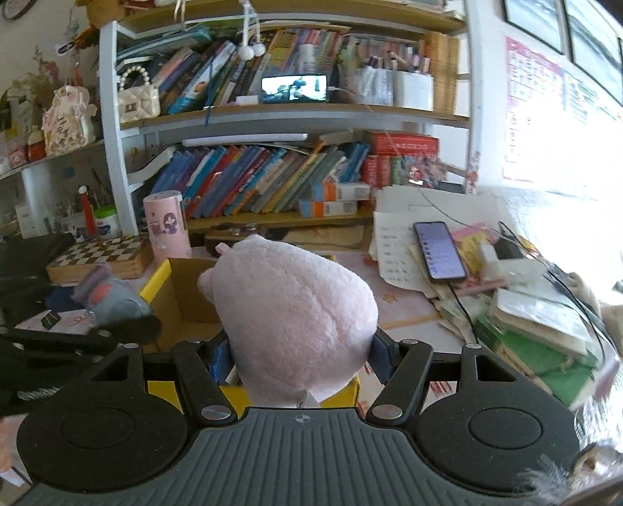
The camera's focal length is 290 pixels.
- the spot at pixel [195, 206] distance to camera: 74 centimetres
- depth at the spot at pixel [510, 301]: 37 centimetres
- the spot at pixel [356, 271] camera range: 56 centimetres
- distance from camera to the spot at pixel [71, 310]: 44 centimetres
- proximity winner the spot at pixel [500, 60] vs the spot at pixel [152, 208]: the spot at pixel [152, 208]
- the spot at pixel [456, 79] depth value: 62 centimetres
